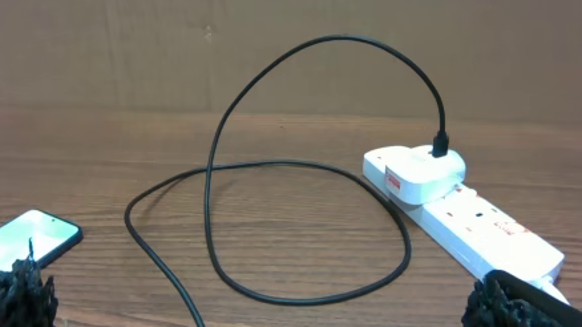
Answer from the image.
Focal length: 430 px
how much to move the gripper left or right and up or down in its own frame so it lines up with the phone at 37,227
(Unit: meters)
left by 0.216 m and down by 0.172 m
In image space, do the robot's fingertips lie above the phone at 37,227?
no
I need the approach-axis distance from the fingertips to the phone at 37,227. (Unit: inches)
approx. 9.8 in
